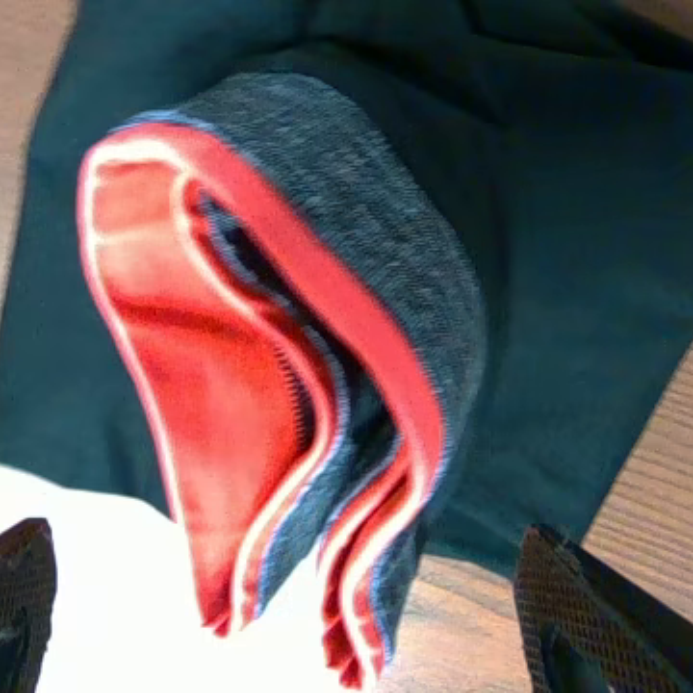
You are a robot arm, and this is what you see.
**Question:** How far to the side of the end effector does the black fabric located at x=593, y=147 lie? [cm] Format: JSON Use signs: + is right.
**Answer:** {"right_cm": 9.8}

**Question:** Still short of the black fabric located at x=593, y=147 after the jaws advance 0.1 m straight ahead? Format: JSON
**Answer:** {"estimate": true}

